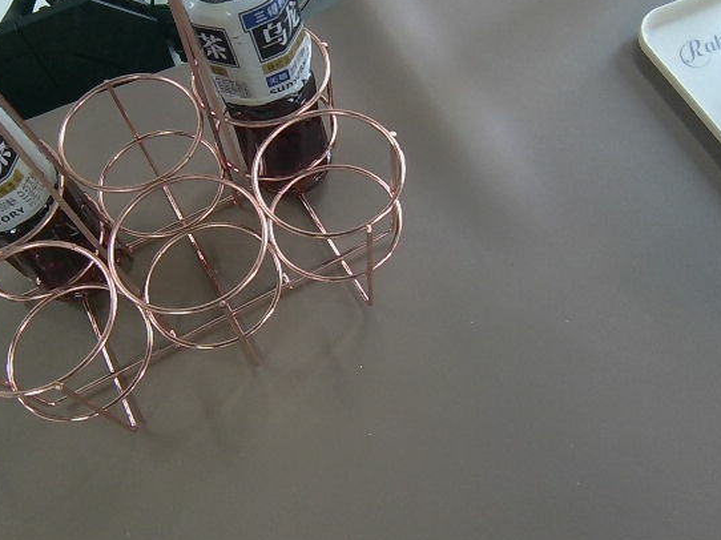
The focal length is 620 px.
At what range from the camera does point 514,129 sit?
498mm

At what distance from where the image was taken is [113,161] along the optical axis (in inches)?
19.28

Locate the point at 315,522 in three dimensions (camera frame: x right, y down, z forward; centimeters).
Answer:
(-2.8, 15.6, 38.2)

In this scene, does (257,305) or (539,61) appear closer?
(257,305)

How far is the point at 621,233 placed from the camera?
1.505 feet

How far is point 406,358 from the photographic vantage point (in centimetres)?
42.3

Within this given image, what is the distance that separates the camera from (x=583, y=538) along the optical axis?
1.233 feet

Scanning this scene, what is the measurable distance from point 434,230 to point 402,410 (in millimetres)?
136

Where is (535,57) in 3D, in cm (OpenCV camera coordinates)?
(14.8, -17.9, 52.7)

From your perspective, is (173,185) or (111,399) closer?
(111,399)

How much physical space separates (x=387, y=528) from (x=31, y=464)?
0.769ft

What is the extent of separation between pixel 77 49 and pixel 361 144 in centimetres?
26.5

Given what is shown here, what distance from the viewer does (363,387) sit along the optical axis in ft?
1.362

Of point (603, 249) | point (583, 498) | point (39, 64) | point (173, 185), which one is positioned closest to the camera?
point (583, 498)

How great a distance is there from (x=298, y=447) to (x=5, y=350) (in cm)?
22.0

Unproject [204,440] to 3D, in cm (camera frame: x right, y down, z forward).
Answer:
(-10.2, 11.2, 40.2)

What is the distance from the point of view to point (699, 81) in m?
0.513

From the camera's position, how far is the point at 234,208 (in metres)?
0.473

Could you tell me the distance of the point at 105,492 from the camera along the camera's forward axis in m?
0.390

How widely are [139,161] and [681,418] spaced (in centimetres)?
43.5

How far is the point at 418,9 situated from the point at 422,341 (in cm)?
30.6

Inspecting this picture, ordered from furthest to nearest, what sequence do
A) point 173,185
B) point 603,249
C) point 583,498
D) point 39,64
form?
1. point 39,64
2. point 173,185
3. point 603,249
4. point 583,498

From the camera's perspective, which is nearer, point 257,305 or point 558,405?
point 558,405
